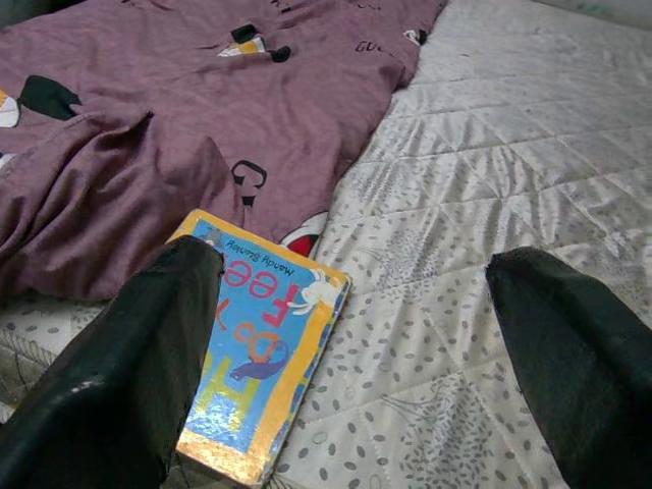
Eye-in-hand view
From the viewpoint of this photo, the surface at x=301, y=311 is 36 cm away.
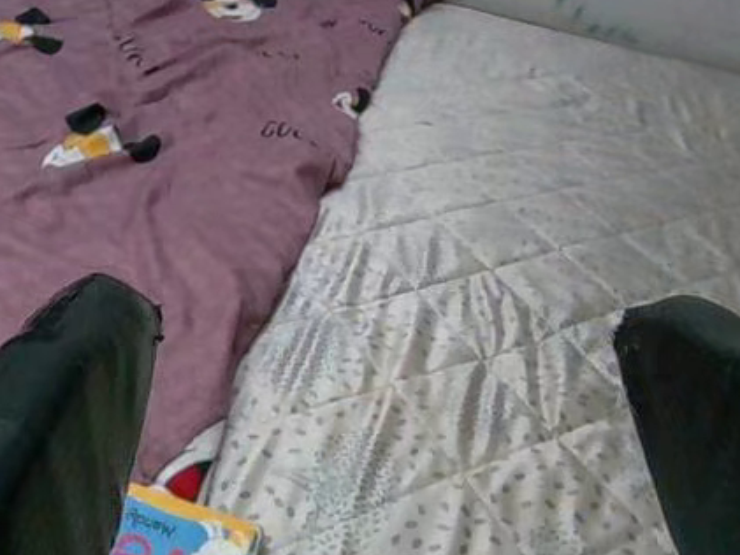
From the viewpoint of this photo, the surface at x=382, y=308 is 67 cm away.
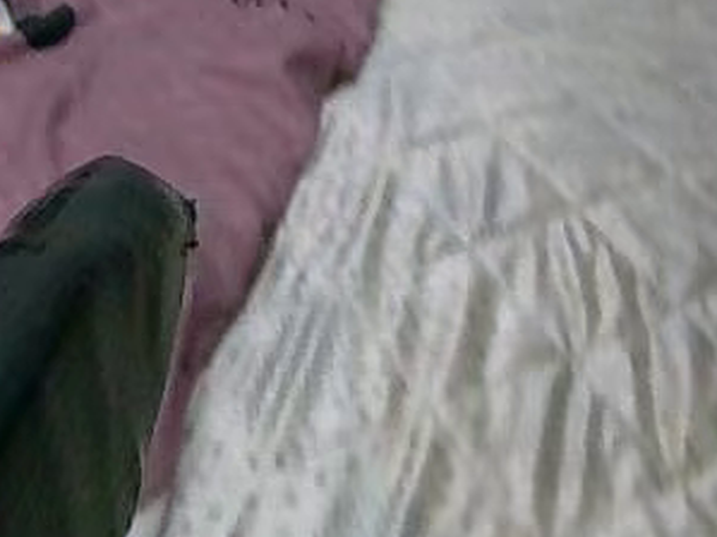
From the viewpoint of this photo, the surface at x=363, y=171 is 66 cm away.
